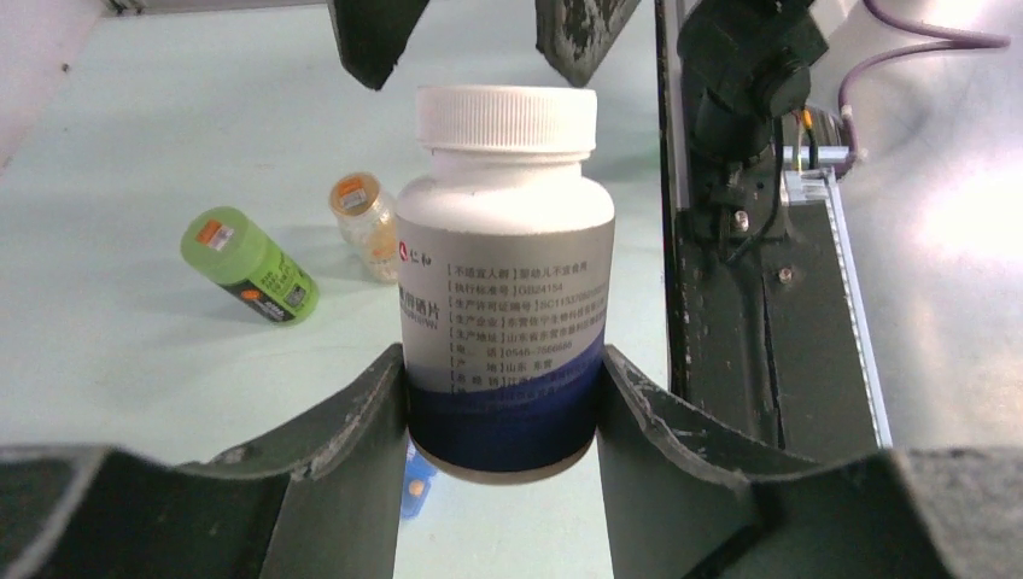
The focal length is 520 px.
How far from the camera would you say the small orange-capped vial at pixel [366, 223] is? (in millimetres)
370

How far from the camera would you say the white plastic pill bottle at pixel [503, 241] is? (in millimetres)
96

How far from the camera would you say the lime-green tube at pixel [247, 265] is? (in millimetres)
360

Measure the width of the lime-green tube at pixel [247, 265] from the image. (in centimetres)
5

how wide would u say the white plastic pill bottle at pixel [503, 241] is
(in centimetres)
5

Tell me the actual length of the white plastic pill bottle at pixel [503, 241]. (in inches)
3

